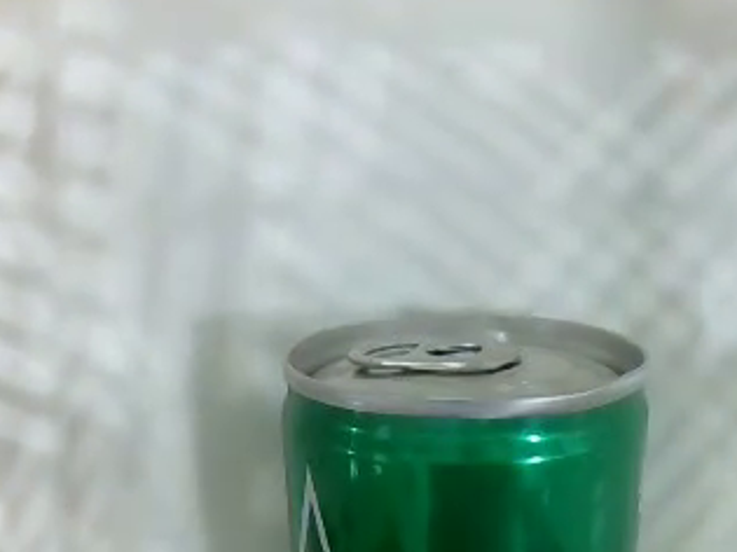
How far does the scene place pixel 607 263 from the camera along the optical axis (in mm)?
142

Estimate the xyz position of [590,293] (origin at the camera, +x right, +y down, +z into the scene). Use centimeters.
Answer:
(3.8, 0.3, 14.3)

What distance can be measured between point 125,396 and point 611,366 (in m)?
0.082

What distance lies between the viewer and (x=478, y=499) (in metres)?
0.100

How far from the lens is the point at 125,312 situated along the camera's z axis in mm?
140

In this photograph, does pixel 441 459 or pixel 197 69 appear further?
pixel 197 69

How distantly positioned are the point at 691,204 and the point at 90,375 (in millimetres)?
109

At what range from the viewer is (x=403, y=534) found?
0.102 metres

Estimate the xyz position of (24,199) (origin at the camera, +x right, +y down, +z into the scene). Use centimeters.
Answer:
(-5.8, -1.4, 13.6)

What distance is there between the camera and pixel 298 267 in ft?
0.460

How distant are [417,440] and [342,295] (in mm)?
45

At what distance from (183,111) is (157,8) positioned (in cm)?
1.8

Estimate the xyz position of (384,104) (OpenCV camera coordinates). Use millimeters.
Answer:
(3, -28, 136)

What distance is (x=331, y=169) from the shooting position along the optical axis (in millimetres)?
138

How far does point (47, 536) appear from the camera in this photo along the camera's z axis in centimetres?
14.7

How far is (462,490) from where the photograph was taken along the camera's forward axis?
0.100 metres

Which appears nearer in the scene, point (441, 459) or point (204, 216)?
point (441, 459)

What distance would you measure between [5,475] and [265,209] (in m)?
0.069

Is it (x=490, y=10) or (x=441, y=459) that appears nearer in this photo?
(x=441, y=459)

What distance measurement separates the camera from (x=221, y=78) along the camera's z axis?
0.134 meters

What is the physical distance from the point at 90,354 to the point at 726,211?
0.373 ft
